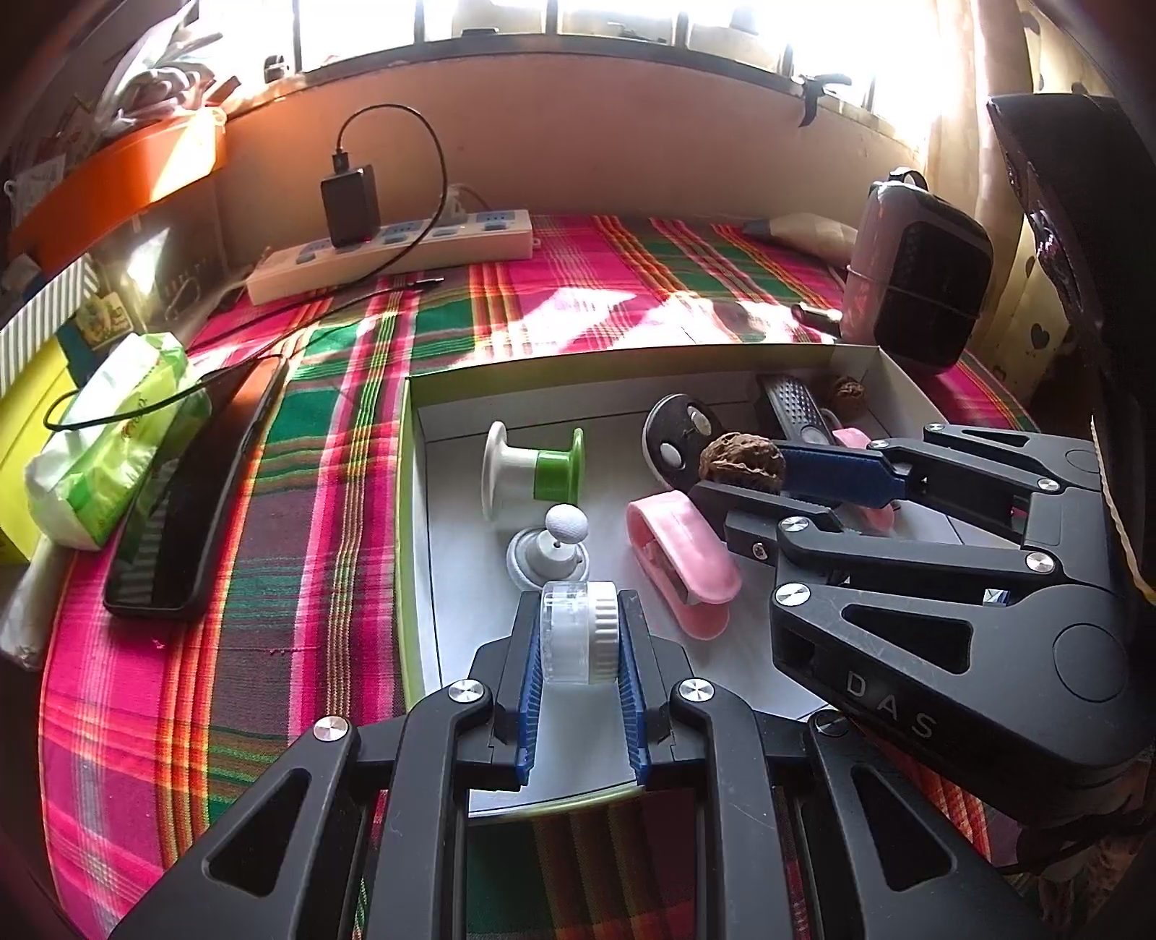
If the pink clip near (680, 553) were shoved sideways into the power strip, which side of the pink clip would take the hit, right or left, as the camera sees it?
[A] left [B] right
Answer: A
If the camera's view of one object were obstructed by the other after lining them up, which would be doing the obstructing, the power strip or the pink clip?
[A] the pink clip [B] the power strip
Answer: A
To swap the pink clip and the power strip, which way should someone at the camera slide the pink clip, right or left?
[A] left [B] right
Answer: A
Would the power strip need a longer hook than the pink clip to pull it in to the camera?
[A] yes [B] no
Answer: A
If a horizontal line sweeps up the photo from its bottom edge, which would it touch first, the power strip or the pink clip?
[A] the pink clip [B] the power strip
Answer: A
